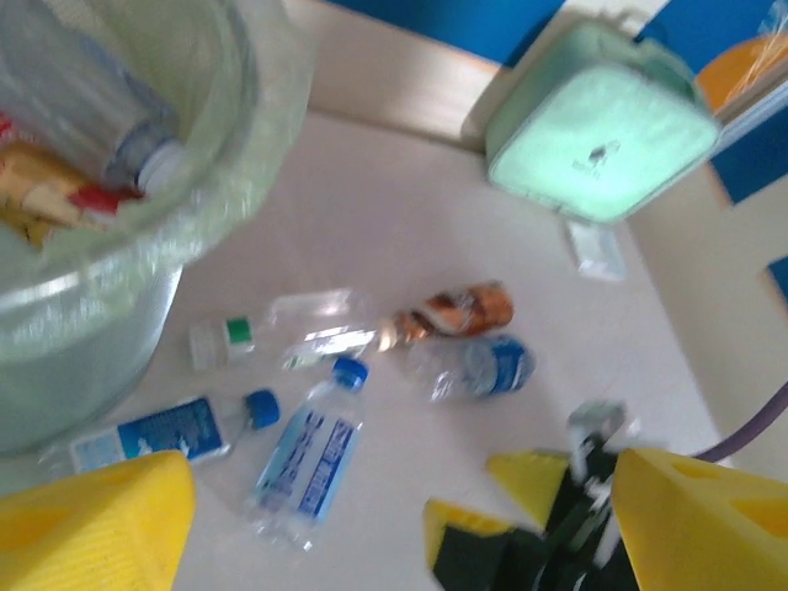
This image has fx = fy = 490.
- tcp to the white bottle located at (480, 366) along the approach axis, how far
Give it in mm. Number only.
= 338
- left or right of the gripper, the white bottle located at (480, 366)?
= right
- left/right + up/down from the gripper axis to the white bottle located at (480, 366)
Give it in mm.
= right 82; down 203
